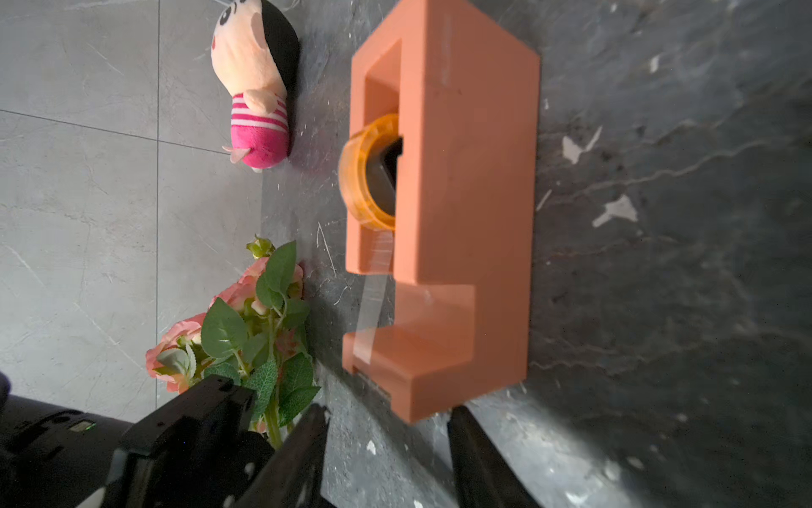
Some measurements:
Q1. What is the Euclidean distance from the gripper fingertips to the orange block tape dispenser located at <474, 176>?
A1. 77 millimetres

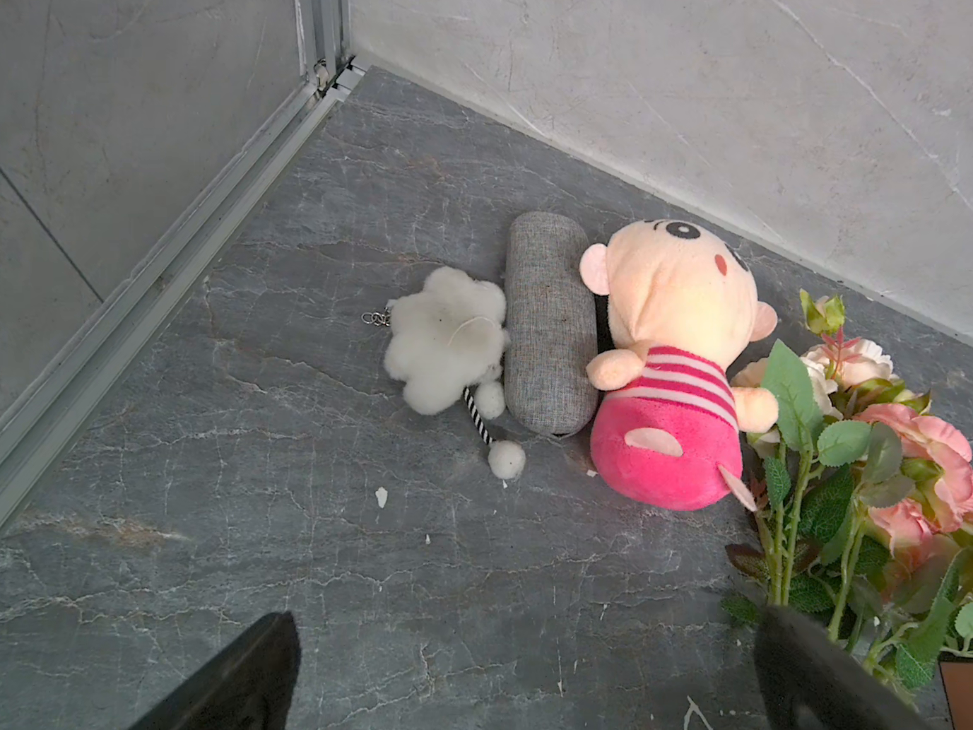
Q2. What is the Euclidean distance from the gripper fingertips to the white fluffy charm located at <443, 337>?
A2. 207 millimetres

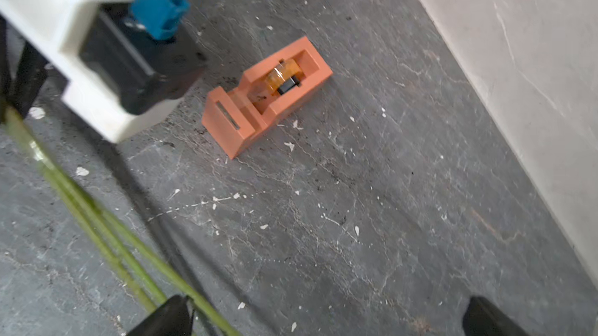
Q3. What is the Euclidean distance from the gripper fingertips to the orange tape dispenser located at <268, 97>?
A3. 188 millimetres

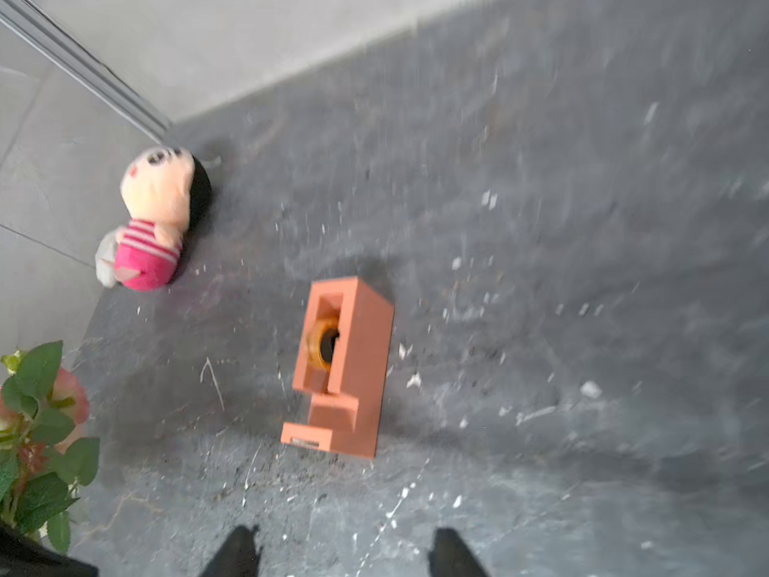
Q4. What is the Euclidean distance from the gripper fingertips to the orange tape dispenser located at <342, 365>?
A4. 177 millimetres

